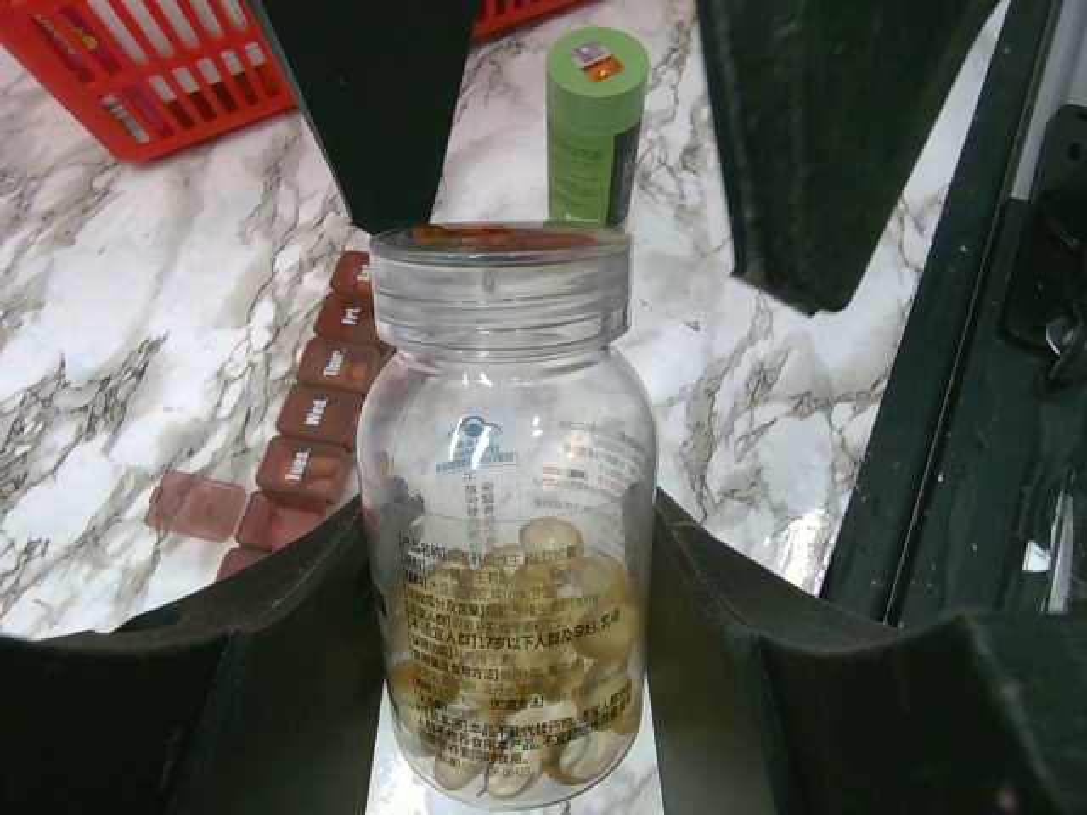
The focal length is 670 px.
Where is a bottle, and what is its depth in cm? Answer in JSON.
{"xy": [506, 442], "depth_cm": 9.2}
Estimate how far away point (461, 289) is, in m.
0.084
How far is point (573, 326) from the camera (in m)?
0.088
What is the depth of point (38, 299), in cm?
38.8
